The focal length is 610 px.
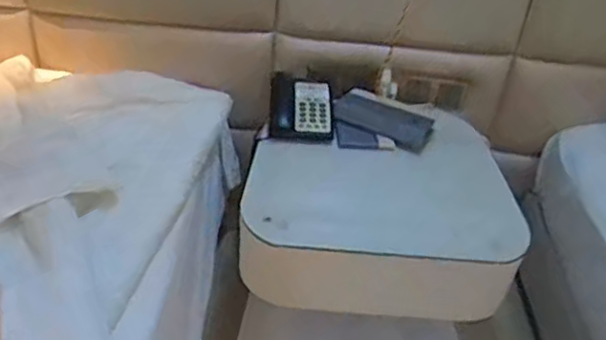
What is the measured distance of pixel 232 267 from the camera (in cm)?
144.1

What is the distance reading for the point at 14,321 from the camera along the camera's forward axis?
33.92 inches

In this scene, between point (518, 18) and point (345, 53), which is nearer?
point (345, 53)

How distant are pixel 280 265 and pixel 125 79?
56.3 cm

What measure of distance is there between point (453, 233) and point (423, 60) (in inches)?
19.28

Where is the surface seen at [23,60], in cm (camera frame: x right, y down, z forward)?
(-62.1, -24.3, 136.6)

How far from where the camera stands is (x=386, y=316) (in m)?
1.45

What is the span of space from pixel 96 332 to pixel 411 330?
80.6cm

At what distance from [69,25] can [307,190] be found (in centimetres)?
74.3

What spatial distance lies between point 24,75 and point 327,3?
684mm

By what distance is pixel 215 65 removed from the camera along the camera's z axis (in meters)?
1.60

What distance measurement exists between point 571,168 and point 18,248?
4.018 feet

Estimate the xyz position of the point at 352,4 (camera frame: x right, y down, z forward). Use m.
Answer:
(0.108, -0.363, 1.344)

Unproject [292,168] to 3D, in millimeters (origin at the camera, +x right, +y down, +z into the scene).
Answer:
(-25, -3, 1384)

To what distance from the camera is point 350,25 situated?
1.39 m

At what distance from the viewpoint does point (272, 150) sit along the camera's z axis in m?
1.37

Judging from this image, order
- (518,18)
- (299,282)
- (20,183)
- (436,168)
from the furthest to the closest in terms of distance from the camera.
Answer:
1. (518,18)
2. (299,282)
3. (436,168)
4. (20,183)

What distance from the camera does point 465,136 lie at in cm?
136.4

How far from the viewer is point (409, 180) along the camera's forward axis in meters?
1.36

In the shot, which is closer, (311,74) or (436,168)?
(436,168)

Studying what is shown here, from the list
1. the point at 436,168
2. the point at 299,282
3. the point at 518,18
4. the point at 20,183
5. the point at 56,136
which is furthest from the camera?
the point at 518,18

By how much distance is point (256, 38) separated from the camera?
1.53 metres
